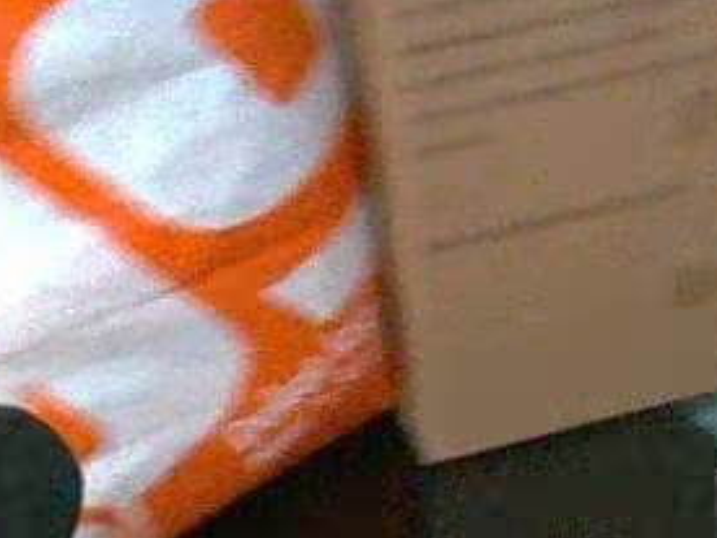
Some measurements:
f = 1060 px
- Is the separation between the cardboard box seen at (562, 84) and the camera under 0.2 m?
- no
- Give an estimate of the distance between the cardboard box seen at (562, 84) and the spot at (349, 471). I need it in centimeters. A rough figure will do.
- 21 cm
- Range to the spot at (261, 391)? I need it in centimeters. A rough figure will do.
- 47 cm
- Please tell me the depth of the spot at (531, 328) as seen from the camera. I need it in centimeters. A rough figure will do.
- 50 cm
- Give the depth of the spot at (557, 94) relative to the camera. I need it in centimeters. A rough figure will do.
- 45 cm
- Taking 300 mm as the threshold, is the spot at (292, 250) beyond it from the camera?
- yes
